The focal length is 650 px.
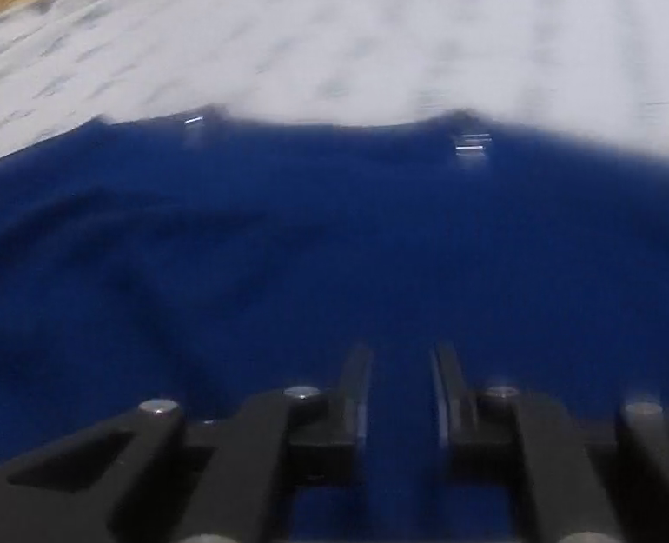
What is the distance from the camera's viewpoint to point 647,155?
11.77 inches

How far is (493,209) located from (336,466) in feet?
0.691

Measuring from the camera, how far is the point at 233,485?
0.072 m

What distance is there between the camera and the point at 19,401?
9.15 inches

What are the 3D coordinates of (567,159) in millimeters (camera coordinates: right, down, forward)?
(114, -54, 300)

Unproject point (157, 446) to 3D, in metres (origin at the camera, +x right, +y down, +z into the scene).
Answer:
(-0.023, 0.022, 0.079)

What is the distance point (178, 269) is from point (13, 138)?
261 millimetres

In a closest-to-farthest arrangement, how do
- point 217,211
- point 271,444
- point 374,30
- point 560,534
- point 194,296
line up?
point 560,534 → point 271,444 → point 194,296 → point 217,211 → point 374,30

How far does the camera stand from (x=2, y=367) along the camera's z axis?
0.808ft

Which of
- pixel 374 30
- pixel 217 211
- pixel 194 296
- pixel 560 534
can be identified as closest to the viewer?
pixel 560 534

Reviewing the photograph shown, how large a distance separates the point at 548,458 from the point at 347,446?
0.028 metres

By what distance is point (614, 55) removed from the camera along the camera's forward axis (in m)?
0.396

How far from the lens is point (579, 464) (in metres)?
0.073

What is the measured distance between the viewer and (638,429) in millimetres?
78

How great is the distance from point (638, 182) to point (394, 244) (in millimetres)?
119

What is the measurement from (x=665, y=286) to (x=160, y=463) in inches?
7.77

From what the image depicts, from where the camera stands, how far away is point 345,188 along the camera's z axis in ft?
1.011

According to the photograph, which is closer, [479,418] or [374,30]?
[479,418]

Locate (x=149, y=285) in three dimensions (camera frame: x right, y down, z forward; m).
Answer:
(-0.077, 0.007, 0.263)

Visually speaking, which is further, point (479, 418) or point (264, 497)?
point (479, 418)

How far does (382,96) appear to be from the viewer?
392 millimetres

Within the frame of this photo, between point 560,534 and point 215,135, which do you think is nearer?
point 560,534

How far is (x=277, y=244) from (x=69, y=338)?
0.096 metres
